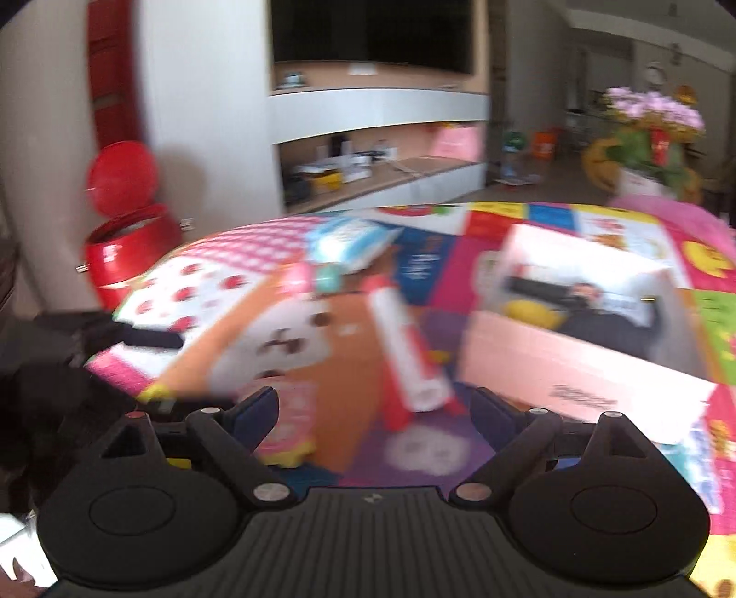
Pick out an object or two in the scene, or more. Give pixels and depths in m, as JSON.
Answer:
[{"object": "colourful mat", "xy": [350, 437], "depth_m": 0.222}, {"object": "pink box", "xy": [575, 368], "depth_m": 0.194}, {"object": "red-and-white tube", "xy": [405, 350], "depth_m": 0.239}]

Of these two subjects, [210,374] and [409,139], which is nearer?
[210,374]

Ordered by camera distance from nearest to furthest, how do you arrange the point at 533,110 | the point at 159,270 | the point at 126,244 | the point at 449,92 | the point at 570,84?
the point at 159,270
the point at 126,244
the point at 449,92
the point at 533,110
the point at 570,84

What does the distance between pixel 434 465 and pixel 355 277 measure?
242 millimetres

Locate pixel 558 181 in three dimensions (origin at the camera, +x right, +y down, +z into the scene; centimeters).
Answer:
(164.0, -113.7, 257.1)

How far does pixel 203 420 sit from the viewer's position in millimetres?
81

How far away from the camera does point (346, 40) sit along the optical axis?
3.958 feet

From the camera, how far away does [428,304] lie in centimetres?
34.6

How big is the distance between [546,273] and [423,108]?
5.380ft

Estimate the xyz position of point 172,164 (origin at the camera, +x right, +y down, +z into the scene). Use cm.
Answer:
(-64.4, -46.8, 89.6)

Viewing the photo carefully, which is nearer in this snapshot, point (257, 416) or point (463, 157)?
point (257, 416)

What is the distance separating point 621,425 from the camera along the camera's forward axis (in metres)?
0.072

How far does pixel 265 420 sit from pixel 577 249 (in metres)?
0.349

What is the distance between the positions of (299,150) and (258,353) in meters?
1.468

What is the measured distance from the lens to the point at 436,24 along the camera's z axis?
1474 millimetres

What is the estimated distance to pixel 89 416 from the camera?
0.110 metres

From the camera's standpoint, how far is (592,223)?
1.632ft

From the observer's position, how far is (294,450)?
211 mm
